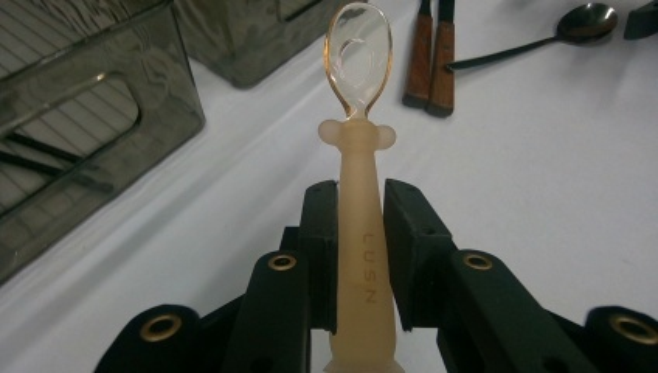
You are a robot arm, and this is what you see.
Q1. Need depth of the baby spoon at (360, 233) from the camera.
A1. about 8.7 centimetres

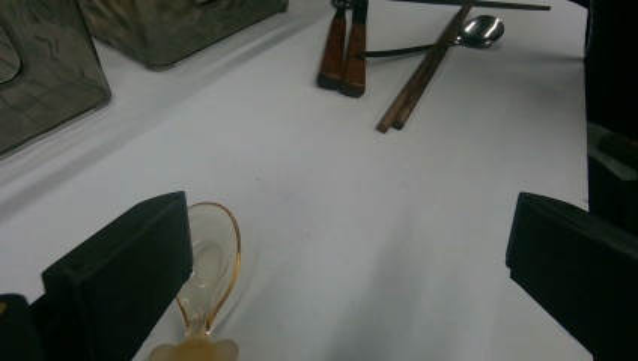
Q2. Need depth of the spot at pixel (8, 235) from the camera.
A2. about 13.0 centimetres

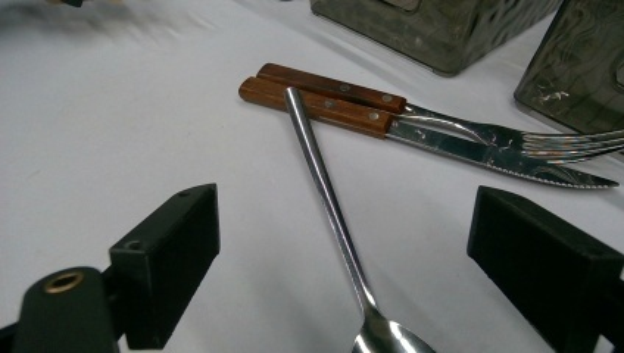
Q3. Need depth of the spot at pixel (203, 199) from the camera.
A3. about 8.3 centimetres

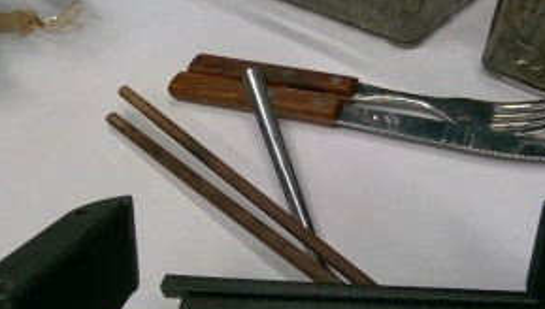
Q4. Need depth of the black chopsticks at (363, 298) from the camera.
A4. about 12.4 centimetres

